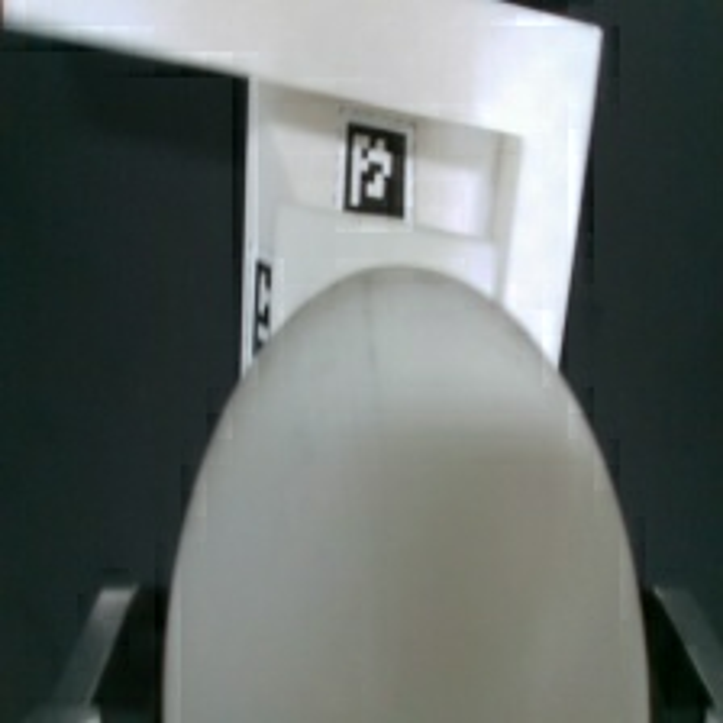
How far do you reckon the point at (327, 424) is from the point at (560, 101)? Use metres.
Looks like 0.115 metres.
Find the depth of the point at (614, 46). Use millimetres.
The depth is 177 millimetres.
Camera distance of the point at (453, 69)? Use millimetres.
Close to 149 millimetres.
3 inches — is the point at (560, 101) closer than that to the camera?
no
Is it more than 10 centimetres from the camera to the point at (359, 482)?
no
